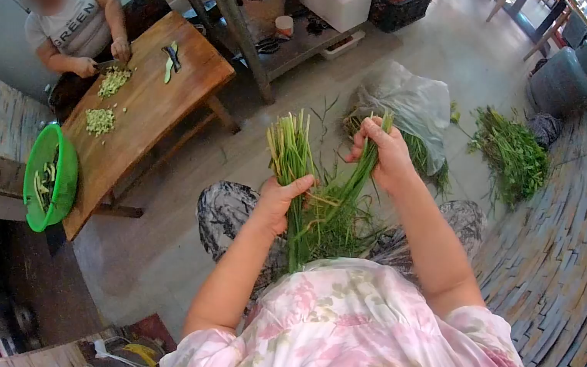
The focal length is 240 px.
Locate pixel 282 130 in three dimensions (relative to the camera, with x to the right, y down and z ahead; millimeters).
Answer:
(-17, -78, 342)

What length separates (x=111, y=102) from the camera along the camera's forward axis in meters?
0.631

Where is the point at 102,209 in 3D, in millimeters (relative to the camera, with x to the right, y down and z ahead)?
(-817, 116, 765)

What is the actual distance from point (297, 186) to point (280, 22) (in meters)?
0.760

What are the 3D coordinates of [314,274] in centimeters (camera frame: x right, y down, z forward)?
(3.4, 14.3, 35.4)

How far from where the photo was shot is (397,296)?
0.265m

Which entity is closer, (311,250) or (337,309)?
(337,309)

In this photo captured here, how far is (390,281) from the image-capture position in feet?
0.983

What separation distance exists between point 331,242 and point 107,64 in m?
1.081

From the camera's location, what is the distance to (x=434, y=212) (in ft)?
1.004

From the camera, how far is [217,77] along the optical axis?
583 millimetres

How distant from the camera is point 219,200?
0.456 meters

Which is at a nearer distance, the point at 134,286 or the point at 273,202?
the point at 273,202

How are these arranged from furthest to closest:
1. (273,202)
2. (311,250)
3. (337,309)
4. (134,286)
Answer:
(134,286)
(311,250)
(273,202)
(337,309)

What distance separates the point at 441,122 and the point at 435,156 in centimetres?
15.0

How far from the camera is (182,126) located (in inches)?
26.61

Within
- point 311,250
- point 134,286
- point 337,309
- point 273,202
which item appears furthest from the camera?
point 134,286

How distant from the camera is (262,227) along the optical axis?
351mm

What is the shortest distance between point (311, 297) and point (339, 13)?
97.5 centimetres

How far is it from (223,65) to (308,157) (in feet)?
1.380

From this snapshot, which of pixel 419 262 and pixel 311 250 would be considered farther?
pixel 311 250

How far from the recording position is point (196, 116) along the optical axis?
2.193ft

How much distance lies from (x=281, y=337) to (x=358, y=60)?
1.003m
